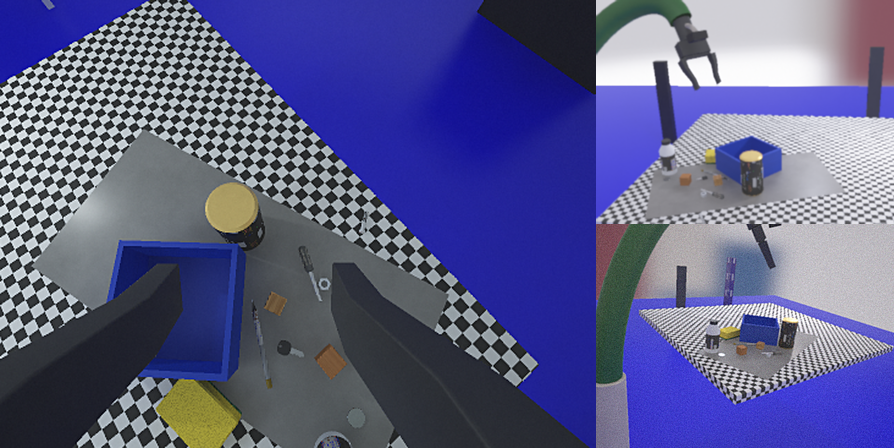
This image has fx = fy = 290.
Judging from the image, how far is the pen at (262, 347) from the screwdriver at (309, 268) (centimetres)? Roughly is fine.
~13 centimetres
I need to know: is the pen at (262, 347) nearer the camera than the can at (236, 215) is? Return a boolean.
false
Is the screwdriver at (309, 268) less than 20 centimetres out from the lens? Return a boolean.
false
